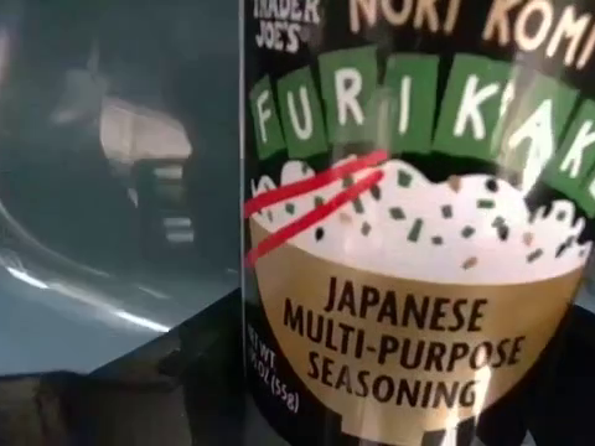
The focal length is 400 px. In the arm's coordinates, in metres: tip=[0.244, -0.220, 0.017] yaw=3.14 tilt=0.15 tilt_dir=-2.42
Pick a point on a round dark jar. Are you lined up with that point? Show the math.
Round dark jar: pixel (424, 249)
Where the gripper would land: (383, 291)
Offset right in the image ~ -0.005 m, ignoring height (the point only appears right of the landing spot because of the viewpoint)
Offset up in the image ~ 0.028 m
Image right, in the arm's axes = (cos(yaw), sin(yaw)) = (cos(3.14), sin(3.14)) = (-1.000, 0.002)
Image up, in the arm's axes = (-sin(yaw), cos(yaw)) = (-0.002, -1.000)
Move = offset right * image right + offset up * image up = -0.005 * (-1.000, 0.002) + 0.028 * (-0.002, -1.000) = (0.005, -0.028) m
New position = tip + move = (0.244, -0.220) + (0.005, -0.028) = (0.249, -0.248) m
Distance to move = sqrt(0.005**2 + (-0.028)**2) = 0.028 m
Lined up (within 0.02 m)? 0.028 >= 0.02, so no
